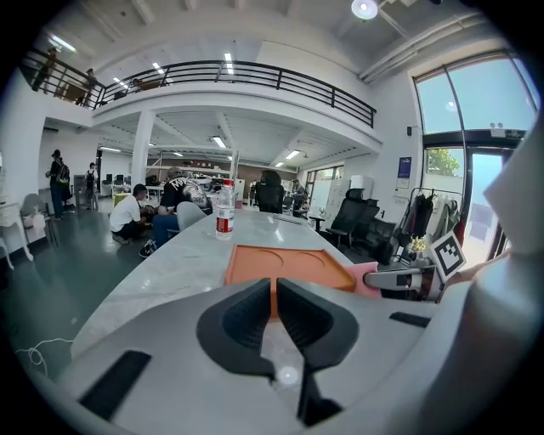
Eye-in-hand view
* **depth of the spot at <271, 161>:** 504.2 cm
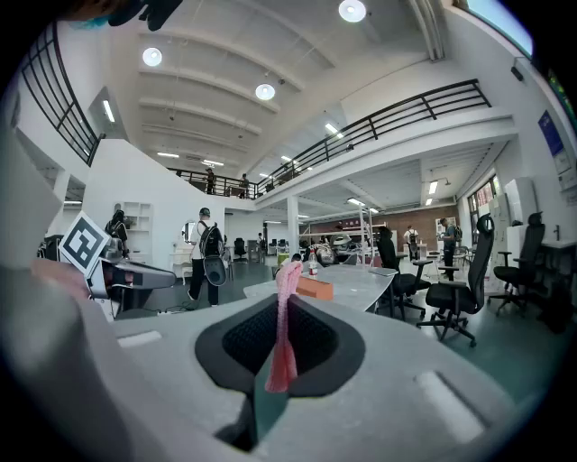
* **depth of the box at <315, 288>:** 64.2 cm
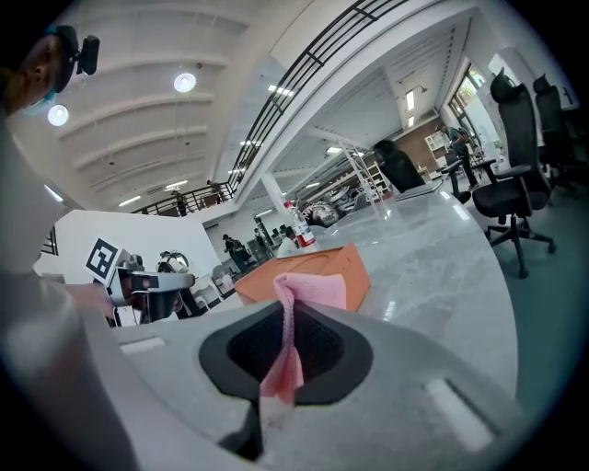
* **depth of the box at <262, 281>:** 27.5 cm
